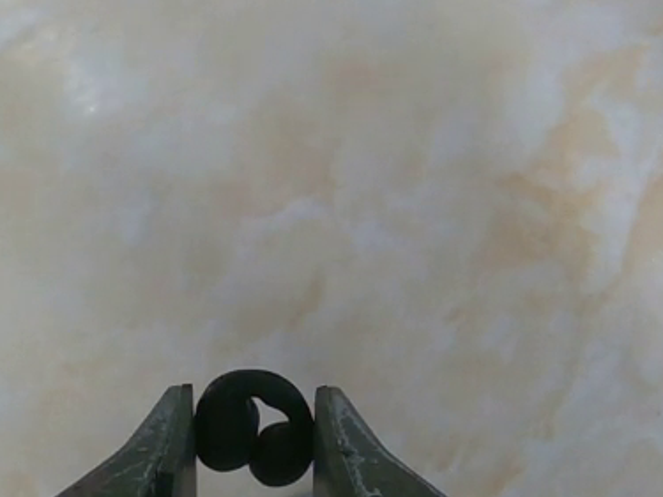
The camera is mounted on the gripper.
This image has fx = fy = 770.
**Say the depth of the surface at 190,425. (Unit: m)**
around 0.124 meters

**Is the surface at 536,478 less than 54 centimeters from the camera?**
yes

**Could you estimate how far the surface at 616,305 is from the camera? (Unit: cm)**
around 25.8 centimeters

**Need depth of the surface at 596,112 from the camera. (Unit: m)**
around 0.248 meters

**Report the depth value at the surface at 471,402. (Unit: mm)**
around 246 millimeters

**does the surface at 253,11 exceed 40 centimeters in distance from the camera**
no

